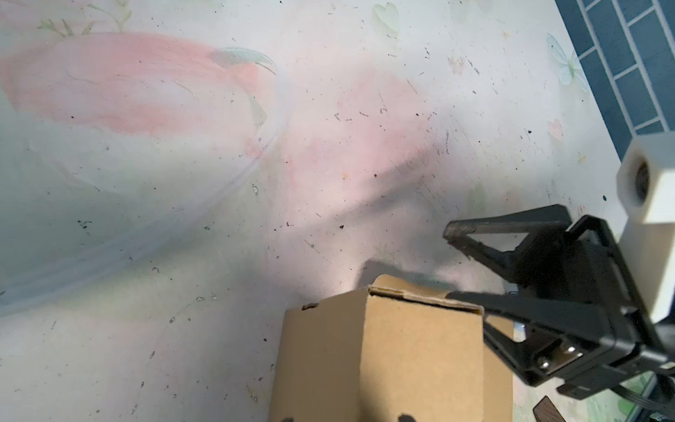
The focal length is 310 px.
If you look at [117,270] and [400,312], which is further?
[117,270]

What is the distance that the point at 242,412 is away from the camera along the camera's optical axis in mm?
210

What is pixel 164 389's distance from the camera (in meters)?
0.197

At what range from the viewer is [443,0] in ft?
1.417

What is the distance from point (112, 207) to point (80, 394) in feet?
0.359

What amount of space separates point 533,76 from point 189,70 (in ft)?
1.547

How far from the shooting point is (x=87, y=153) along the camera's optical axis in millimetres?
220

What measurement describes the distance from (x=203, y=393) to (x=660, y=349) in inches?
10.63

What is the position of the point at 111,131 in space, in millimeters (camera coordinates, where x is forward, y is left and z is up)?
(229, 156, 50)

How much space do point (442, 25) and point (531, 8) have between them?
8.79 inches

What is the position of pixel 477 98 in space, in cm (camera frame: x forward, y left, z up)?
(41.3, -17.9, 13.0)

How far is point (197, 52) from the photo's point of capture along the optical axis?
27.2 centimetres

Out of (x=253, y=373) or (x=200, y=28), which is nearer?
(x=253, y=373)

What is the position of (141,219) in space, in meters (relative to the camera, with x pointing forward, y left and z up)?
(0.221, 0.134, -0.007)

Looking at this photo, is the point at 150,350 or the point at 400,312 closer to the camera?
the point at 400,312

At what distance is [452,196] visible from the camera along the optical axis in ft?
1.147

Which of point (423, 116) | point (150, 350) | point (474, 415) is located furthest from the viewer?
point (423, 116)

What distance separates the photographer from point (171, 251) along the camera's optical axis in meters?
0.222

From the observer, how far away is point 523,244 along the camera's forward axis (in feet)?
0.701

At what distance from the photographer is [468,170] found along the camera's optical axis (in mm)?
372

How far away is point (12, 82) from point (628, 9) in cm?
80.0

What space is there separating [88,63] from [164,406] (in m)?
0.225

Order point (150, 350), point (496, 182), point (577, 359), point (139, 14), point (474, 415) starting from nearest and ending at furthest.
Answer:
point (474, 415) → point (577, 359) → point (150, 350) → point (139, 14) → point (496, 182)
